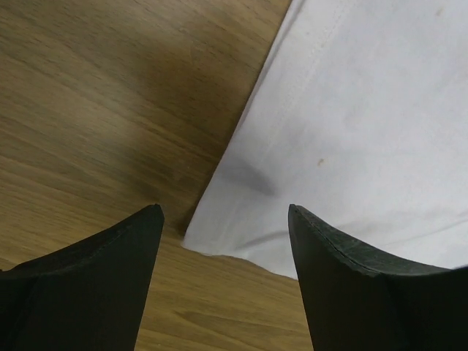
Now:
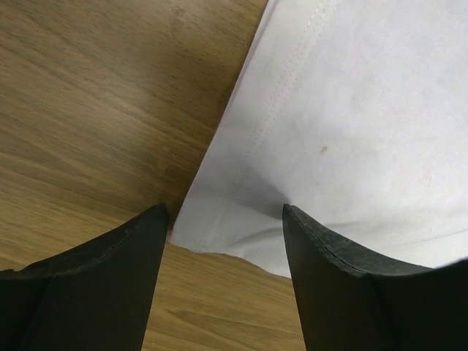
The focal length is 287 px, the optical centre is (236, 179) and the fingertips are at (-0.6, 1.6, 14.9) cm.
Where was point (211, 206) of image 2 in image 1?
[221, 212]
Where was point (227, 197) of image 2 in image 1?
[236, 203]
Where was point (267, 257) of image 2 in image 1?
[269, 258]
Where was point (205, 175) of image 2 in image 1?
[215, 184]
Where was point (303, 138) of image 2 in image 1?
[303, 152]
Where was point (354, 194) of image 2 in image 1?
[346, 200]
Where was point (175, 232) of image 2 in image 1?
[187, 237]
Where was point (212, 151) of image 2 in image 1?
[223, 162]
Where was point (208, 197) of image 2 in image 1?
[219, 204]
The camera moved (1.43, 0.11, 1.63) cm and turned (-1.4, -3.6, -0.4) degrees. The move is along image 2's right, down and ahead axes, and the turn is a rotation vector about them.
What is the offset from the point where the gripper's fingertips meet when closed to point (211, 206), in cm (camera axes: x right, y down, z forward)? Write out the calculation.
Same point in image 1: (221, 212)
Lens distortion: small
Without the rotation = (221, 212) rotated by (1.4, 3.6, 0.4) degrees = (239, 205)
Shift in x = 239 − 211 = 28 px
Pixels from centre = 239 − 236 = 3 px
Depth = (focal length × move right − pixels from centre × move ahead) ÷ shift = (287 × 1.43 − 3 × 1.63) ÷ 28 = (410.41 − 4.89) ÷ 28 = 405.52 ÷ 28 = 14.5 cm
Right of the camera = (x − centre x) × depth ÷ focal length = (211 − 236) × 14.5 ÷ 287 = -1.3 cm
Down from the camera = (y − centre y) × depth ÷ focal length = (206 − 179) × 14.5 ÷ 287 = 1.4 cm
From the fingertips = (right, down, depth) − fingertips = (-1.3, 1.4, 14.5) − (-0.6, 1.6, 14.9) = (-0.7, -0.2, -0.4) cm
Between the fingers? yes
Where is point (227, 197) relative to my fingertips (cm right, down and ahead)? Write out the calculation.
Same point in image 1: (236, 203)
Lens distortion: small
Without the rotation = (236, 203) rotated by (1.4, 3.6, 0.4) degrees = (254, 196)
Shift in x = 254 − 227 = 27 px
Pixels from centre = 254 − 236 = 18 px
Depth = (focal length × move right − pixels from centre × move ahead) ÷ shift = (287 × 1.43 − 18 × 1.63) ÷ 27 = (410.41 − 29.34) ÷ 27 = 381.07 ÷ 27 = 14.1 cm
Right of the camera = (x − centre x) × depth ÷ focal length = (227 − 236) × 14.1 ÷ 287 = -0.4 cm
Down from the camera = (y − centre y) × depth ÷ focal length = (197 − 179) × 14.1 ÷ 287 = 0.9 cm
From the fingertips = (right, down, depth) − fingertips = (-0.4, 0.9, 14.1) − (-0.6, 1.6, 14.9) = (0.2, -0.7, -0.8) cm
Between the fingers? maybe
